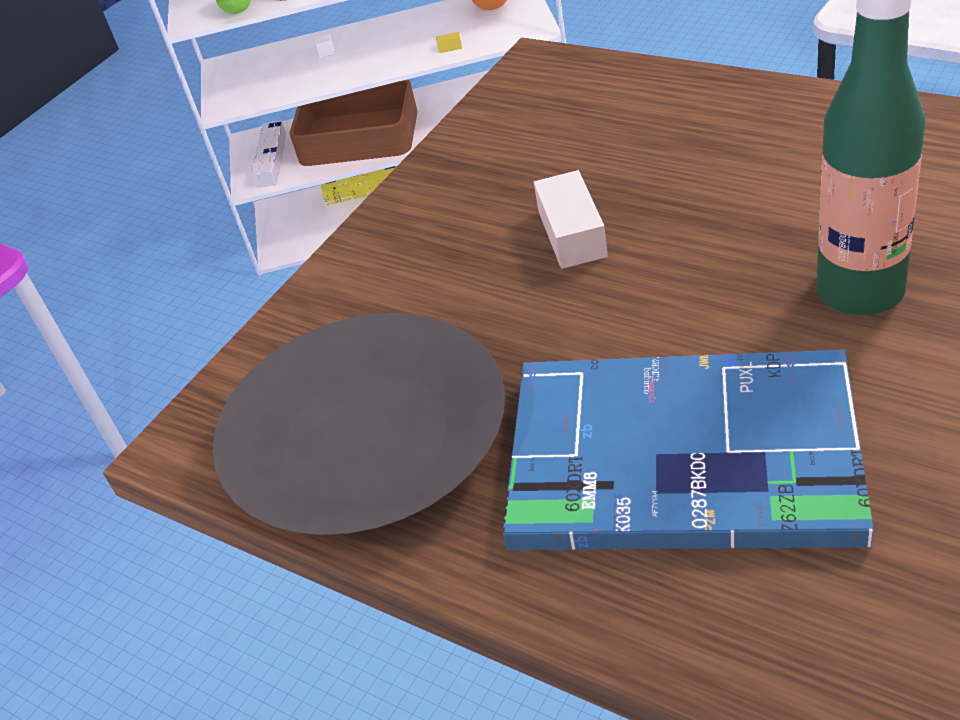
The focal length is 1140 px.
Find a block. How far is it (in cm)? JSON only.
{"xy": [570, 219], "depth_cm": 86.4}
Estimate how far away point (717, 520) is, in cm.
66.1
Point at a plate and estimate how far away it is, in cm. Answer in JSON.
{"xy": [358, 423], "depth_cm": 78.5}
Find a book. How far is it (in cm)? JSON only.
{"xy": [688, 454], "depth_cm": 70.0}
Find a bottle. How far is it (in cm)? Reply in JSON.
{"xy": [871, 167], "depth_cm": 69.9}
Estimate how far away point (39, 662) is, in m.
1.767
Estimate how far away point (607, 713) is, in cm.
154.6
